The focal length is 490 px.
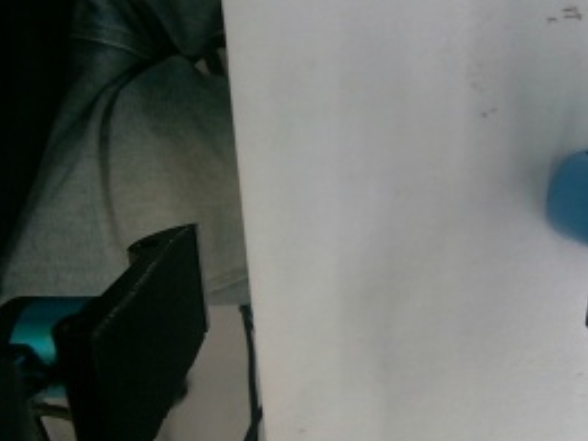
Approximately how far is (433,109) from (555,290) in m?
0.113

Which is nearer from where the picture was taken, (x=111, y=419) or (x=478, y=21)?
(x=111, y=419)

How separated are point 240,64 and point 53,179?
0.196 meters

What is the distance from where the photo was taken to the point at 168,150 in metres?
0.372

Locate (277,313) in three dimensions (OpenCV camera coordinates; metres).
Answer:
(-0.008, 0.049, 0.262)

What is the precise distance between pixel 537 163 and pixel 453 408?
0.447 feet

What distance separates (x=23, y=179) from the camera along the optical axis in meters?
0.345

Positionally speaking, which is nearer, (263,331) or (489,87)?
(489,87)

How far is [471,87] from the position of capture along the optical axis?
0.230 m

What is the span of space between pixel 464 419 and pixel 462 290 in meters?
0.073

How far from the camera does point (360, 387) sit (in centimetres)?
26.2

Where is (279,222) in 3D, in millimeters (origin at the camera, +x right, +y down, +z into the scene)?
(-7, 1, 254)

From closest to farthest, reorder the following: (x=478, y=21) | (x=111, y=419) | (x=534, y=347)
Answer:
(x=111, y=419) < (x=478, y=21) < (x=534, y=347)

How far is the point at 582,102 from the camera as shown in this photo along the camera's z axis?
0.734 ft

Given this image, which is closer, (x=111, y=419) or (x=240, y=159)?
(x=111, y=419)

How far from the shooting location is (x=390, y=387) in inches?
10.25

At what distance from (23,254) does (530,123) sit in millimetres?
349

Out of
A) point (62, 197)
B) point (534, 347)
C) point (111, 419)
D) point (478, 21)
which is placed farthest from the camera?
point (62, 197)

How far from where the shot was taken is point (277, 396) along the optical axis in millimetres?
269

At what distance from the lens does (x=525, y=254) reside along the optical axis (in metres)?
0.240

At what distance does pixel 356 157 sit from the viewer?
243 mm

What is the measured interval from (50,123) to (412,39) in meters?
0.258

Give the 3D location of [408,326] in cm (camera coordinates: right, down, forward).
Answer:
(6.0, 5.6, 25.4)
